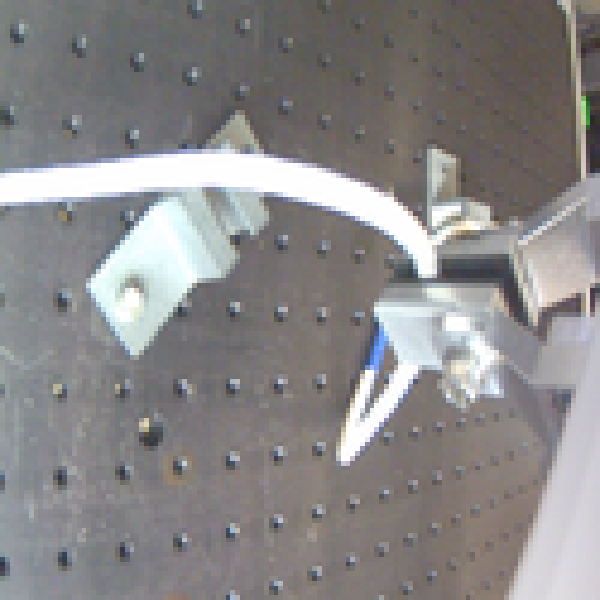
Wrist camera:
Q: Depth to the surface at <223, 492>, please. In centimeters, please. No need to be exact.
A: 21 cm.
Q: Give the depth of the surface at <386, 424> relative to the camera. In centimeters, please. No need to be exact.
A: 28 cm.
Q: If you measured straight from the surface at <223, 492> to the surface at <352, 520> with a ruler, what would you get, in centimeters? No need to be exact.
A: 8 cm.
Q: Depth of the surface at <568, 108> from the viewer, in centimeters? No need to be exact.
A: 46 cm.
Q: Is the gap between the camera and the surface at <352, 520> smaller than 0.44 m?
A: Yes.
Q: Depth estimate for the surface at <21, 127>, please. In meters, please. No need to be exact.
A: 0.16 m.
